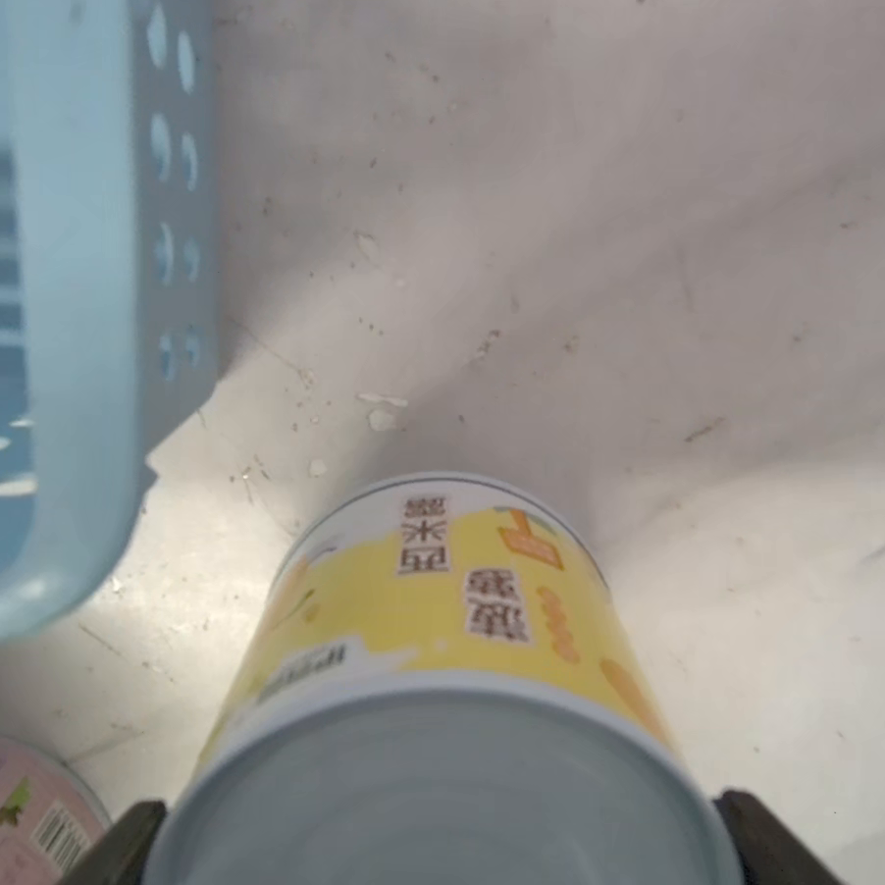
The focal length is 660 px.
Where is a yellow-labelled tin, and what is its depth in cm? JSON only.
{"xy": [442, 616], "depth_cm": 8.3}
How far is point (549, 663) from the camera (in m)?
0.078
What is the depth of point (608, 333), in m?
0.150
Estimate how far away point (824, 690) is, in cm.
17.4
